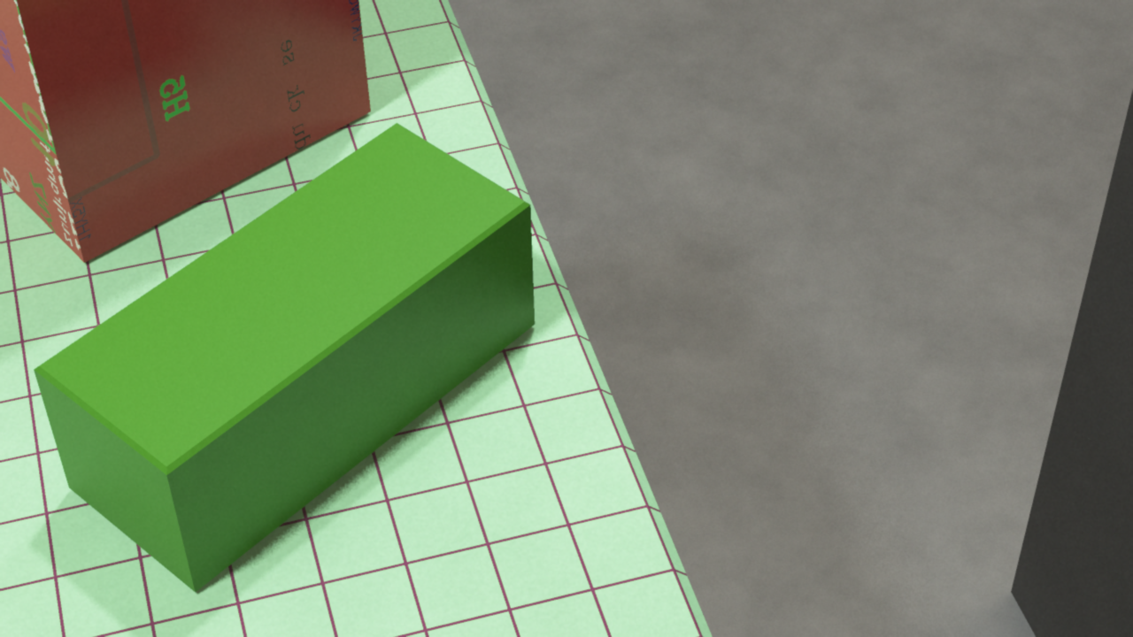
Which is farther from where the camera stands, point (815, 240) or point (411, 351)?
point (815, 240)

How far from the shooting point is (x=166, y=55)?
1.059 feet

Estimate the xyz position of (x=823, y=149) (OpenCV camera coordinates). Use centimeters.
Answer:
(17.7, -11.6, 137.9)

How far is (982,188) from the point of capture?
1349 millimetres

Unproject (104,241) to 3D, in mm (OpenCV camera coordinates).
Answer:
(-77, -13, 336)

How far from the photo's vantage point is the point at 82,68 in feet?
1.03

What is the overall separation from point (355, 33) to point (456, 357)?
0.229 feet

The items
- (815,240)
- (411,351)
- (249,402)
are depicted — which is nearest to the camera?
(249,402)

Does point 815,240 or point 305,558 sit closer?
point 305,558

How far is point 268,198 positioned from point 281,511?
0.239ft

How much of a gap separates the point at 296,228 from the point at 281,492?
1.57 inches

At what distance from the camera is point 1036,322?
4.138ft

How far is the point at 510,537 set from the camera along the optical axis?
295 mm

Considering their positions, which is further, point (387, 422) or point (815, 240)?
point (815, 240)

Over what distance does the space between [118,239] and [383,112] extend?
0.180 ft

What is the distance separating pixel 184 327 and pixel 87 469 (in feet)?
0.08

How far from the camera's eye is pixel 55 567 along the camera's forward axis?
0.960 feet

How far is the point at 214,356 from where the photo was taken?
0.931ft

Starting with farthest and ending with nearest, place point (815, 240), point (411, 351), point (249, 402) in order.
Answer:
point (815, 240) → point (411, 351) → point (249, 402)

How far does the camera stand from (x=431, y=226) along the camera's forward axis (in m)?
0.30

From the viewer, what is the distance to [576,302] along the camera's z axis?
1279 mm

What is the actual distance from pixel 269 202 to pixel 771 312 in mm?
941

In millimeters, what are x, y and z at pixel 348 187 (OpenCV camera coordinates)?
(-33, -20, 308)
